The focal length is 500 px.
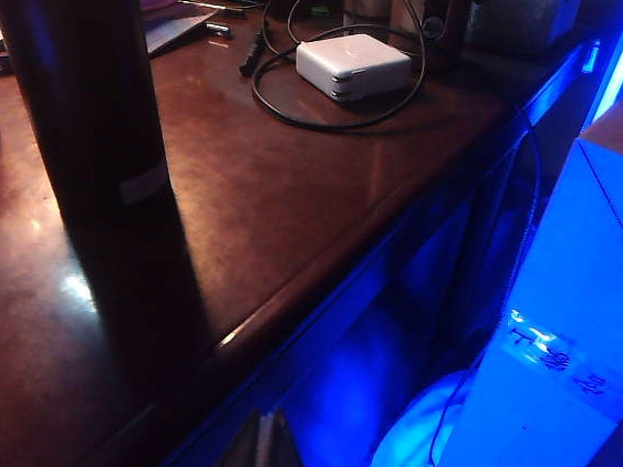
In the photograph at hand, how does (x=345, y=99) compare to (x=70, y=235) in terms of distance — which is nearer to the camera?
(x=70, y=235)

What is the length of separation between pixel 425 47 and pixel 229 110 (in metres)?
0.178

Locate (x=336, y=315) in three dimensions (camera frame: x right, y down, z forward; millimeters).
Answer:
(14, 45, 276)

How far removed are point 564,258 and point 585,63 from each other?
388mm

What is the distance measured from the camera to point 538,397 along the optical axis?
45.1 centimetres

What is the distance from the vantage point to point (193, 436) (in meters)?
0.204

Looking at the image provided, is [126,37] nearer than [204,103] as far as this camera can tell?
Yes

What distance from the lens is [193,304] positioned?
242 millimetres

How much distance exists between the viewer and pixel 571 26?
57.8cm

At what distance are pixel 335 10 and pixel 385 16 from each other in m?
0.134

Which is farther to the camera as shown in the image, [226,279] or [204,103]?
[204,103]

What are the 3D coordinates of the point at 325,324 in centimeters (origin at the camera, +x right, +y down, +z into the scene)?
(0.8, 4.9, 26.9)

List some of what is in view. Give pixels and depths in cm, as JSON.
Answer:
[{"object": "black thermos", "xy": [86, 92], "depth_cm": 23.6}, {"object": "table", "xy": [286, 204], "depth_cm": 30.9}]

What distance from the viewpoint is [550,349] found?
16.35 inches

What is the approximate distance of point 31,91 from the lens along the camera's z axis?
235 millimetres

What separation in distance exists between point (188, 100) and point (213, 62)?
8.6 centimetres

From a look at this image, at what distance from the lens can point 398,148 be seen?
36.7 cm

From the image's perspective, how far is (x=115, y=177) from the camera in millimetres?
271
